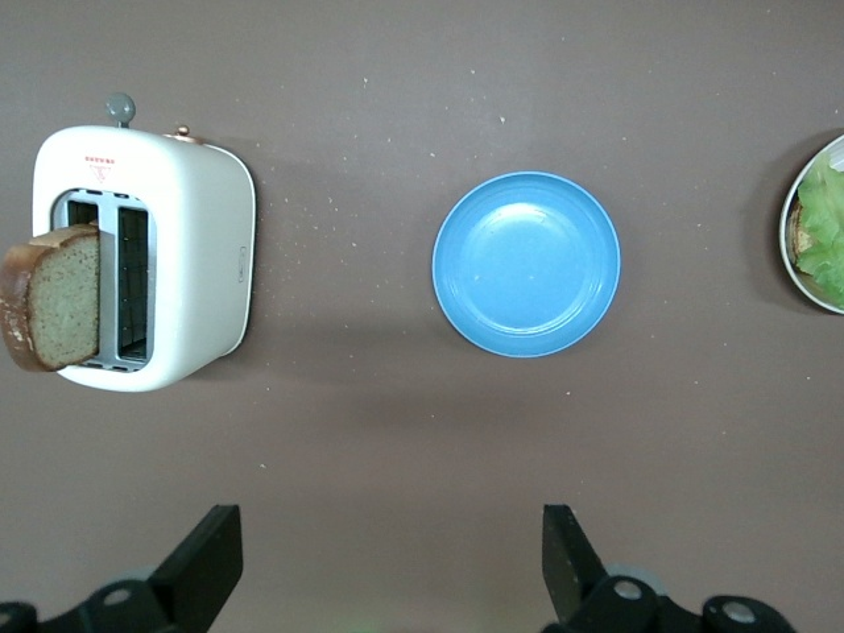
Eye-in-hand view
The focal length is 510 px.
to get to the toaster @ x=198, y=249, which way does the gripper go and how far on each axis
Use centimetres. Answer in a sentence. Seen from the gripper's frame, the fingertips reach the toaster @ x=198, y=249 by moving 18.6 cm to the left, 10.0 cm up and 28.2 cm forward.
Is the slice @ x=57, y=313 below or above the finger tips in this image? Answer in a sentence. In the image, the slice @ x=57, y=313 is above the finger tips.
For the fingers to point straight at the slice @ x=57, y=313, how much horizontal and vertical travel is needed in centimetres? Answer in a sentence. The horizontal and vertical correction to target the slice @ x=57, y=313 is 26.9 cm to the left and 5.0 cm up.
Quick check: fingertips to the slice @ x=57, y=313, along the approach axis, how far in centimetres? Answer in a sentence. The along-axis distance from the fingertips to the slice @ x=57, y=313 works out to 22.3 cm.
